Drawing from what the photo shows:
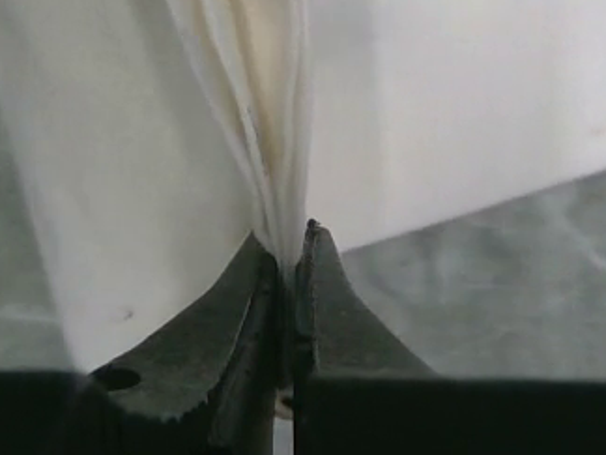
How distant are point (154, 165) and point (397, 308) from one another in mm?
91

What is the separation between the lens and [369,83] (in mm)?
210

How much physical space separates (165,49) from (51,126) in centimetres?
3.8

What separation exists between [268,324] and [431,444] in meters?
0.064

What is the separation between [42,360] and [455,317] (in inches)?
5.22

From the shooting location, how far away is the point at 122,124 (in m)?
0.205

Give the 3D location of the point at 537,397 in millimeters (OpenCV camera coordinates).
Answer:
(11, 8, 34)

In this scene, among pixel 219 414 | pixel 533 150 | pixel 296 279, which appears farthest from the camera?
pixel 533 150

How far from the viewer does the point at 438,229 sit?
233 mm

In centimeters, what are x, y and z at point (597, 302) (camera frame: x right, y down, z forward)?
(10.1, 2.5, 25.5)

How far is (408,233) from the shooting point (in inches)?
9.15

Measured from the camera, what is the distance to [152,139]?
208 mm

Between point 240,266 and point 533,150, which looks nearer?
point 240,266

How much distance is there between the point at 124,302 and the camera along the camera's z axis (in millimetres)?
229

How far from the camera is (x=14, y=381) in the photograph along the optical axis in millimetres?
35

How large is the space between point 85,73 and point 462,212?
0.121 m

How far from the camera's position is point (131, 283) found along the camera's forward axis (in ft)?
0.743

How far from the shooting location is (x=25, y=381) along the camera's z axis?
0.035m

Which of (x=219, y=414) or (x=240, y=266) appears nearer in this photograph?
(x=219, y=414)

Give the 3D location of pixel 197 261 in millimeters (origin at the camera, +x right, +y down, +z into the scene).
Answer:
(-32, 10, 226)

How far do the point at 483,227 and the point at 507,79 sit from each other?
0.048m

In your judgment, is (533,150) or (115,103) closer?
(115,103)

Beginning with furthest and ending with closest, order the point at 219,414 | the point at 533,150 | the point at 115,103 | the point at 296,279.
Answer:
1. the point at 533,150
2. the point at 115,103
3. the point at 296,279
4. the point at 219,414
